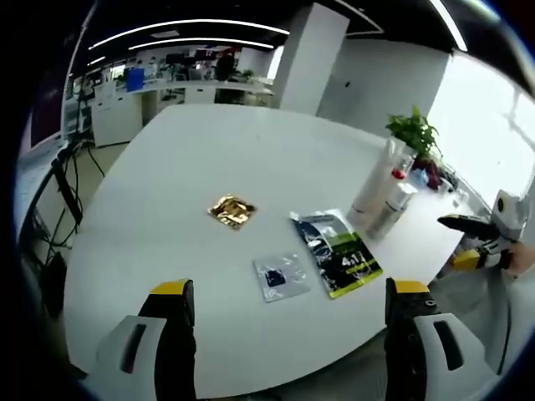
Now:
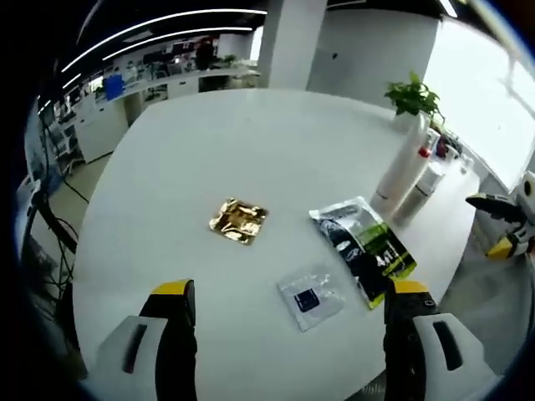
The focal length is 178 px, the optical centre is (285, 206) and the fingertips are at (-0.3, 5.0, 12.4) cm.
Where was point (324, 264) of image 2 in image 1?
[295, 255]
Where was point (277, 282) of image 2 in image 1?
[253, 260]
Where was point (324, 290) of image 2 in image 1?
[292, 274]
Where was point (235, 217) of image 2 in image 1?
[230, 208]
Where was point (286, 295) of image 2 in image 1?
[259, 271]
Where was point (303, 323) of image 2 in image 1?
[268, 295]
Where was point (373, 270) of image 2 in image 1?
[338, 267]
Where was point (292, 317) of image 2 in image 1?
[260, 288]
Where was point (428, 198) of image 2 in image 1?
[399, 215]
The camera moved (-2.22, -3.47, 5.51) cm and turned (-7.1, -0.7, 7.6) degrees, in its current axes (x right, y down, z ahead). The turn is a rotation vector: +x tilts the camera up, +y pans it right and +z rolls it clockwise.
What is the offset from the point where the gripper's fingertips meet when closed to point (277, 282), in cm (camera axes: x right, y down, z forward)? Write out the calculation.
In image 1: (253, 260)
Lens distortion: small
Corrected for the turn = (253, 260) rotated by (7.1, 0.7, -7.6) degrees = (262, 240)
Shift in y = 240 - 282 = -42 px
Pixels from centre = 240 - 206 = 34 px
Depth = (focal length * move down - pixels from centre * move ahead) / shift = (178 * (-3.47) - 34 * 5.51) / (-42) = (-617.66 - 187.34) / (-42) = -805 / (-42) = 19.2 cm
Right of the camera ~ -1.0 cm
Down from the camera ~ 8.9 cm
Offset = (right, down, depth) - fingertips = (-1.0, 8.9, 19.2) - (-0.3, 5.0, 12.4) = (-0.7, 3.9, 6.8) cm
Would the fingertips close on that exact spot? no
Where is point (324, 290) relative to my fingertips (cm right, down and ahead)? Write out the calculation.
In image 1: (292, 274)
Lens distortion: too large to triangulate
Depth by eye ~ 18.2 cm
Right of the camera ~ 4.5 cm
Down from the camera ~ 9.6 cm
Offset = (right, down, depth) - fingertips = (4.5, 9.6, 18.2) - (-0.3, 5.0, 12.4) = (4.8, 4.6, 5.8) cm
Would the fingertips close on that exact spot? no
